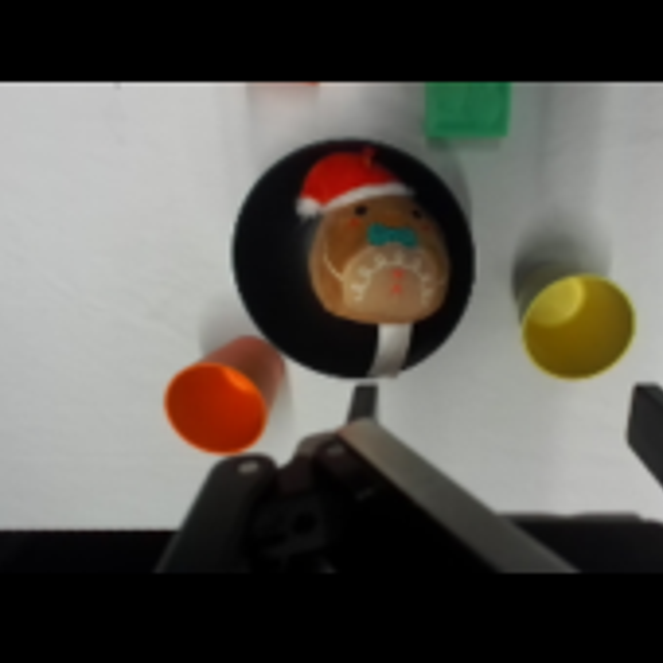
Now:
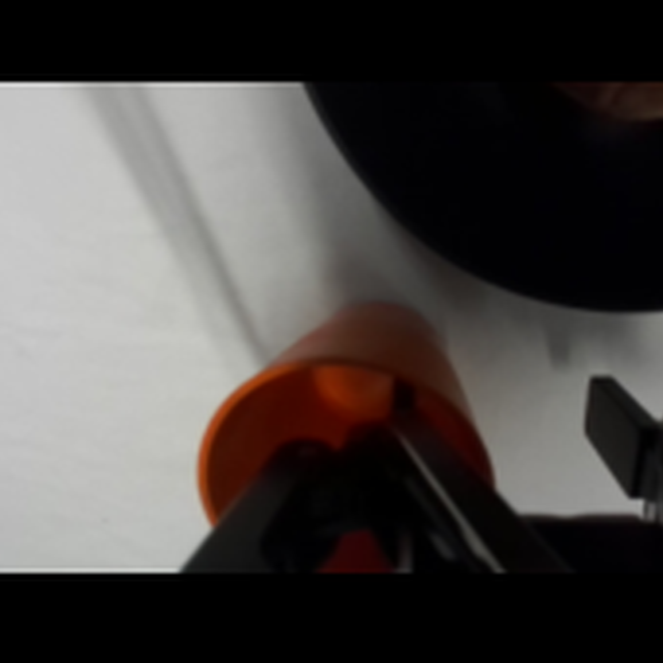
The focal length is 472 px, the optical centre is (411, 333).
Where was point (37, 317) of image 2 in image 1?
[97, 301]
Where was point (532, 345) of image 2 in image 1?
[320, 374]
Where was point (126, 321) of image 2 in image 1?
[140, 315]
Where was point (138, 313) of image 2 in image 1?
[147, 313]
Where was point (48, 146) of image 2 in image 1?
[129, 235]
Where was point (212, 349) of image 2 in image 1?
[177, 337]
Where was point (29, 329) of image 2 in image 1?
[91, 305]
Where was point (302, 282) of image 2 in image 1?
[226, 321]
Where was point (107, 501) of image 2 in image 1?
[100, 394]
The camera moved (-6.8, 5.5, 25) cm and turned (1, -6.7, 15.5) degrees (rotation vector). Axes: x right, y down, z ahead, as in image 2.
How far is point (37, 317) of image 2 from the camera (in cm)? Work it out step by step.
In image 1: (97, 301)
Lens distortion: small
Corrected for the turn = (97, 301) rotated by (-1, 6.7, -15.5) degrees = (174, 383)
Shift in x = 174 − 37 = 137 px
Pixels from centre = 174 − 411 = -237 px
Depth = (focal length × move right − pixels from centre × move ahead) / shift = (472 × (-6.8) − (-237) × 25) / 137 = (-3209.6 − (-5925)) / 137 = 2715.4 / 137 = 19.8 cm
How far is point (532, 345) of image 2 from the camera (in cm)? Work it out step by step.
In image 1: (320, 374)
Lens distortion: small
Corrected for the turn = (320, 374) rotated by (-1, 6.7, -15.5) degrees = (391, 397)
Shift in x = 391 − 532 = -141 px
Pixels from centre = 391 − 411 = -20 px
Depth = (focal length × move right − pixels from centre × move ahead) / shift = (472 × (-6.8) − (-20) × 25) / (-141) = (-3209.6 − (-500)) / (-141) = -2709.6 / (-141) = 19.2 cm
